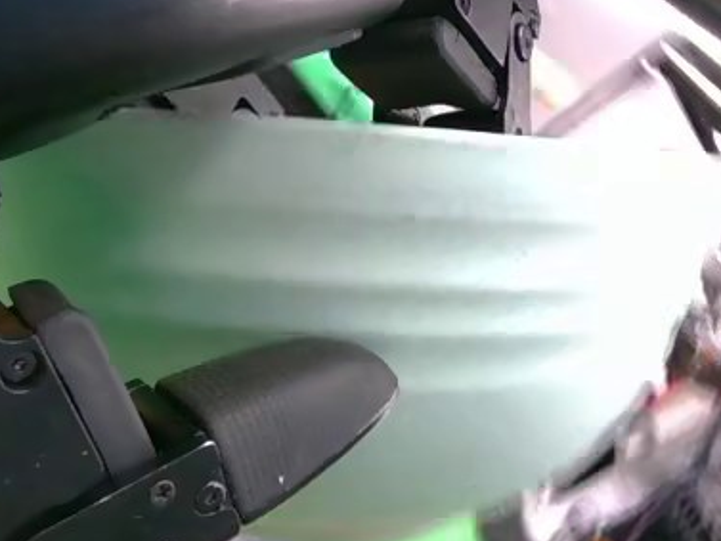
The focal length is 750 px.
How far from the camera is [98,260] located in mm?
114

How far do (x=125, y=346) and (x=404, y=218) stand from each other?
0.05m

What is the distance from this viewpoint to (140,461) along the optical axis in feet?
0.27

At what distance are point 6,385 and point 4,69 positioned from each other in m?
0.03

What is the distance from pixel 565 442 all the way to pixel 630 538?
9.611 feet

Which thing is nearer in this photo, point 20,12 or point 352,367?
point 20,12

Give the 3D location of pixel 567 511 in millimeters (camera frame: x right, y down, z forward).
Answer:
(747, 867, 2723)

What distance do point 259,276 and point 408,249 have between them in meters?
0.02

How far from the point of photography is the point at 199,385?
0.09 metres

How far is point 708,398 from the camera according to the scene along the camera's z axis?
2614mm

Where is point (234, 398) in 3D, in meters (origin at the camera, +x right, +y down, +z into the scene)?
(-0.015, 0.015, 0.091)

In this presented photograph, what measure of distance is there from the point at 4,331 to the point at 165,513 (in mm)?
26

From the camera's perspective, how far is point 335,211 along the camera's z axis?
10.7 centimetres

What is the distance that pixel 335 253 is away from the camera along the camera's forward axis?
0.363ft

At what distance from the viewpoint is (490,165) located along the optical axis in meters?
0.11

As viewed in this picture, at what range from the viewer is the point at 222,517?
8.8 cm

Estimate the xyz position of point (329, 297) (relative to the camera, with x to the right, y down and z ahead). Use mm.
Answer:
(-4, 4, 113)

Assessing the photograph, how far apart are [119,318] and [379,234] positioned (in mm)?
40

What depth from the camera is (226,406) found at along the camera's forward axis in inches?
3.53
